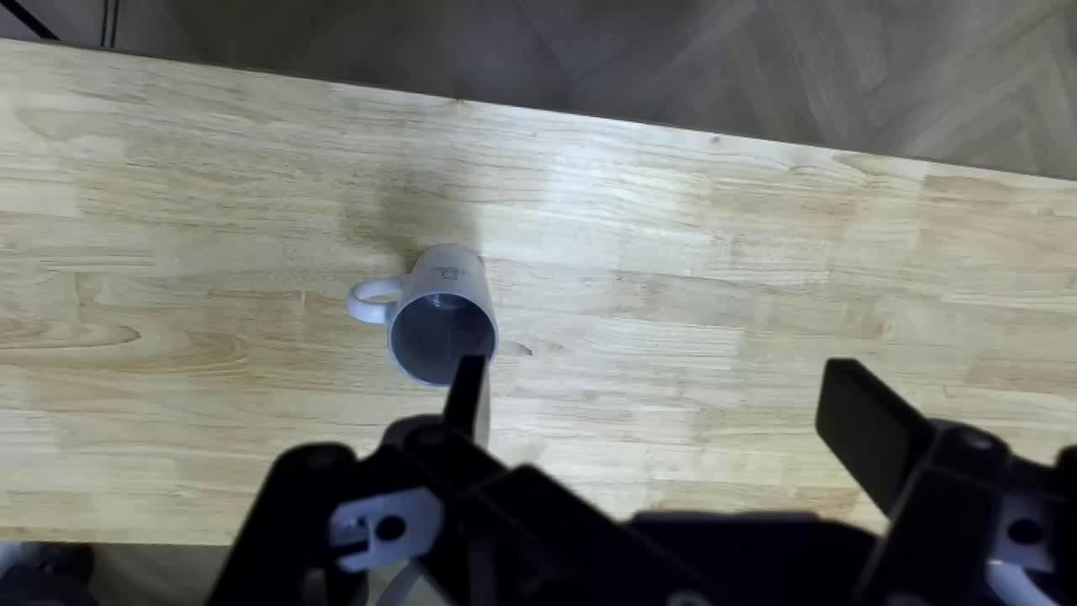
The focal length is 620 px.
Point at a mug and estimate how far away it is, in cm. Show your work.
Pixel: (453, 267)
Endpoints: (388, 343), (489, 289)
Apparent span = sqrt((489 - 388)^2 + (343 - 289)^2) = 115 px
Actual span ≈ 8.8 cm
Distance = focal length * actual span / apparent span = 620 * 8.8 / 115 = 47.4 cm
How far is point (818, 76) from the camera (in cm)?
128.5
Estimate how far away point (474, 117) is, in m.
0.53
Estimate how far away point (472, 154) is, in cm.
54.1
